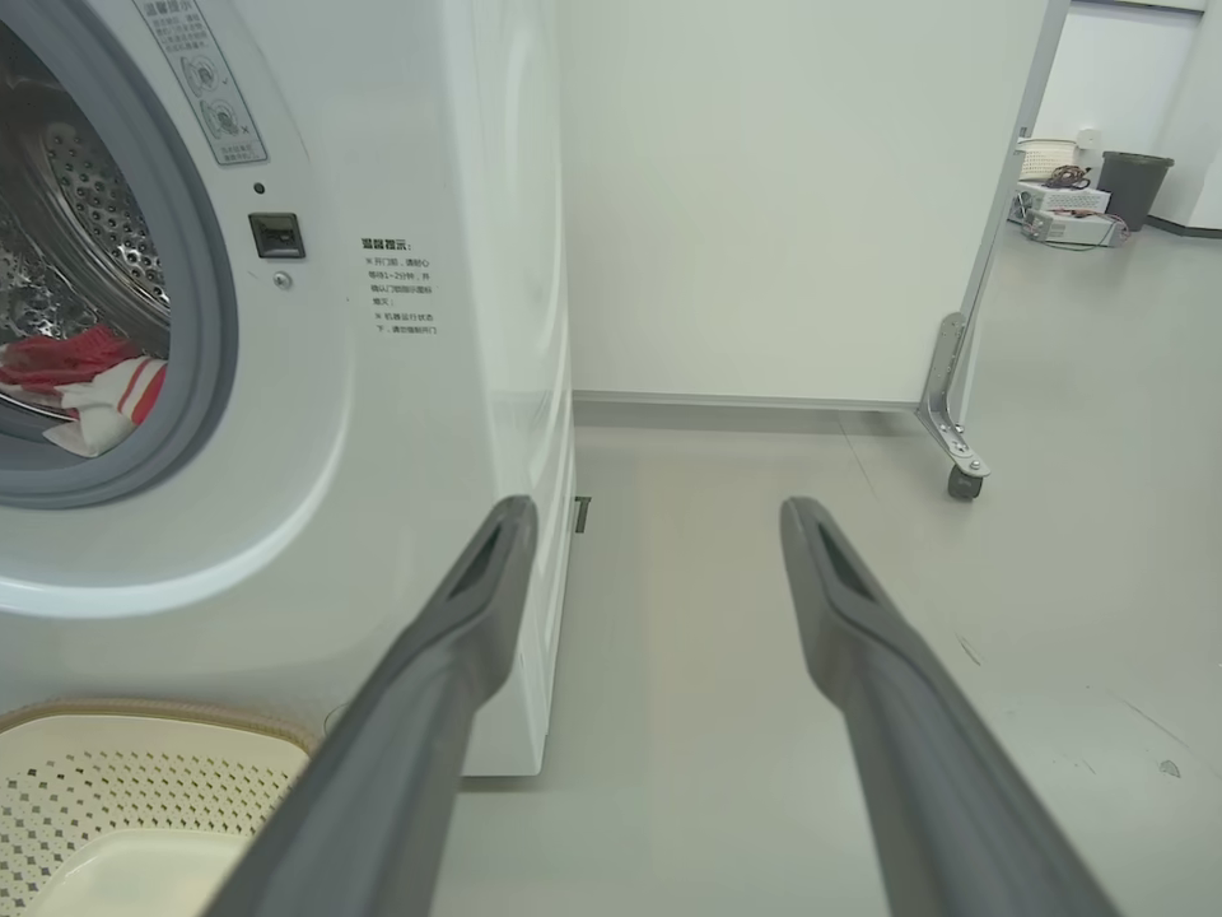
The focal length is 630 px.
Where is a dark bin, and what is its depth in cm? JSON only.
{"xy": [1134, 173], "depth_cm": 235.9}
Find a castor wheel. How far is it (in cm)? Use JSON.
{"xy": [965, 485], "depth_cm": 88.8}
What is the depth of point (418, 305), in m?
0.281
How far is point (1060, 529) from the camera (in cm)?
84.9
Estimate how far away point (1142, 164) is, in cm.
234.1
